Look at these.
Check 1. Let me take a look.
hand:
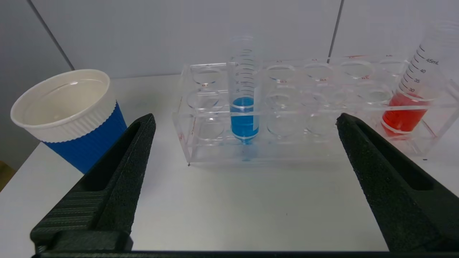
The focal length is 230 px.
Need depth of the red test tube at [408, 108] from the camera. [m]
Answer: Estimated at 0.189 m.
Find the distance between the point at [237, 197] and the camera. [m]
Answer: 0.232 m.
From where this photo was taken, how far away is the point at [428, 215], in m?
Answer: Roughly 0.064 m from the viewpoint.
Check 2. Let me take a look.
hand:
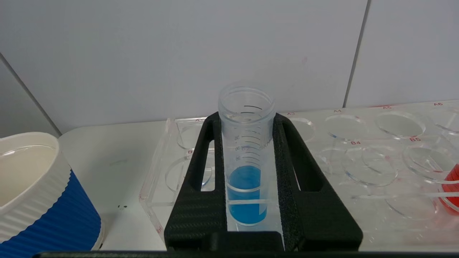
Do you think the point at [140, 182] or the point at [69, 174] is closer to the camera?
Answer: It looks like the point at [69, 174] is nearer.
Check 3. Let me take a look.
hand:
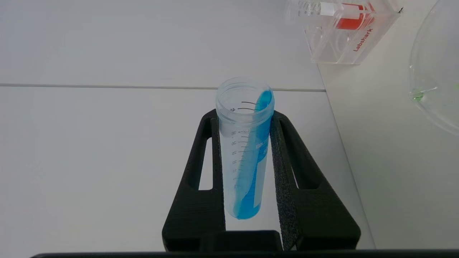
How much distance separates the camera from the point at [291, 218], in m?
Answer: Approximately 0.076 m.
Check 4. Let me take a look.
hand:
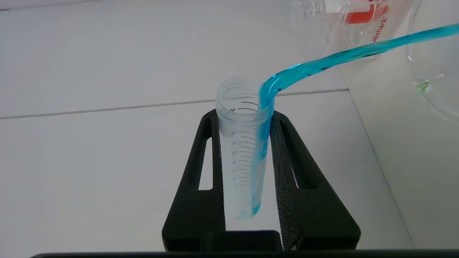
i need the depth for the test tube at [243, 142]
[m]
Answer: 0.128 m, roughly.
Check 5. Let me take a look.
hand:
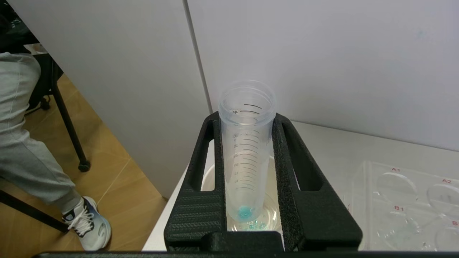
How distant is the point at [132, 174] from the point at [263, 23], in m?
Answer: approx 1.189 m
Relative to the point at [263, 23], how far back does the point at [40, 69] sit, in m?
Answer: Around 0.811 m deeper.
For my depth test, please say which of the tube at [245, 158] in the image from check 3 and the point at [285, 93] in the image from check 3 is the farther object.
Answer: That's the point at [285, 93] in the image from check 3.
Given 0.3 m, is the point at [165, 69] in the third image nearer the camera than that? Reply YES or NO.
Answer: NO
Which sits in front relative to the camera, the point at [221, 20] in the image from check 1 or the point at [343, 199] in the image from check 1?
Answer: The point at [343, 199] in the image from check 1.
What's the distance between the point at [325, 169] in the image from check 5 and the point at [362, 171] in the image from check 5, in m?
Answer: I'd say 0.041 m.
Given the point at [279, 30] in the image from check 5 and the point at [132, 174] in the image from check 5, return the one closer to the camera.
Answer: The point at [279, 30] in the image from check 5 is closest.
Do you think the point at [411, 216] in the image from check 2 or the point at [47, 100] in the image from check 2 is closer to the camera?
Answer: The point at [411, 216] in the image from check 2 is closer.
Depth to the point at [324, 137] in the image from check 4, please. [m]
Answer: Its depth is about 0.377 m.
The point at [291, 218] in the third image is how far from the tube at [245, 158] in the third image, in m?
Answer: Straight line: 0.059 m.
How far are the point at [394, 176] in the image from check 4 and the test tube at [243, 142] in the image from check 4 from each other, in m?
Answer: Roughly 0.333 m.
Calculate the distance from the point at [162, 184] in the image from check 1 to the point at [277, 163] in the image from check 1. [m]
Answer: It comes to 0.128 m.
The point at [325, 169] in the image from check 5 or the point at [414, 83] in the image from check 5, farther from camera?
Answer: I'd go with the point at [325, 169] in the image from check 5.
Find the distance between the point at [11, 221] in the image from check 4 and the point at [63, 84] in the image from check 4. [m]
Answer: Around 0.271 m.
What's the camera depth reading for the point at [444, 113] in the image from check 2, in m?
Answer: The point at [444, 113] in the image from check 2 sits about 0.286 m away.
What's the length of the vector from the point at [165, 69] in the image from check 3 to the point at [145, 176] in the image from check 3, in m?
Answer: They're about 0.207 m apart.
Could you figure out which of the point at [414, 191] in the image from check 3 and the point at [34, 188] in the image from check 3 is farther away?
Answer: It's the point at [34, 188] in the image from check 3.
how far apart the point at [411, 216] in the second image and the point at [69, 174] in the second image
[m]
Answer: Close to 0.266 m.
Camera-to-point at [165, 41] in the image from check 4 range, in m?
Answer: It's 0.524 m away.
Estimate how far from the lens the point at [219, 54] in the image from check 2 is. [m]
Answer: It's about 0.259 m away.
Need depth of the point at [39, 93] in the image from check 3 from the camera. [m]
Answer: It's 0.391 m away.
